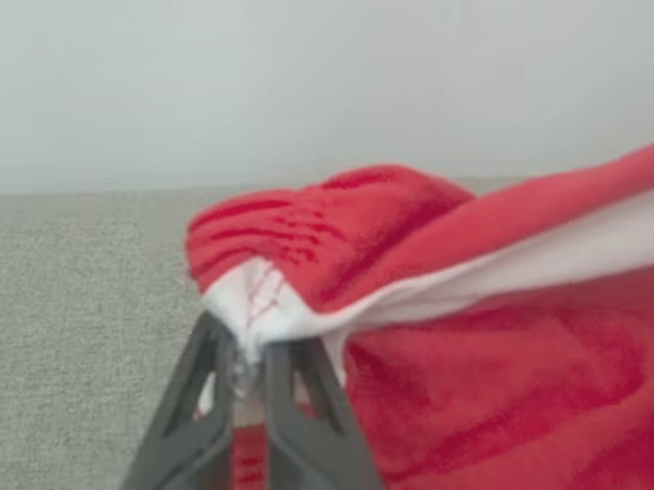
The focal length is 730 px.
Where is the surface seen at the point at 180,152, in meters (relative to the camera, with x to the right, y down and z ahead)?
(-0.098, -0.062, 0.484)

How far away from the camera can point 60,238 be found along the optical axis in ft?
0.881

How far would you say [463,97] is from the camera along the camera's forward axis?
508mm

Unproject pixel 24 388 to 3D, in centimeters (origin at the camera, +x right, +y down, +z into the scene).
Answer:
(-8.4, 4.0, 19.2)

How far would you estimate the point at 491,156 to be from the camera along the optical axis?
53.5cm

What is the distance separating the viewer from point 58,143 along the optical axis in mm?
463

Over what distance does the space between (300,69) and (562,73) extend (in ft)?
0.587

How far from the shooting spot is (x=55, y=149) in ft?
1.524

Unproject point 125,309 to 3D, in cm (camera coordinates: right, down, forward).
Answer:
(-6.5, 2.1, 22.9)

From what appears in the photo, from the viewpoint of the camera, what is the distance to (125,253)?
26.3 centimetres

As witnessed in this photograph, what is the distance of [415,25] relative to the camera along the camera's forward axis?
0.478 meters

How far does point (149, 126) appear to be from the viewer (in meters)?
0.472

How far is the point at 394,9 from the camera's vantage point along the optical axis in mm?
470
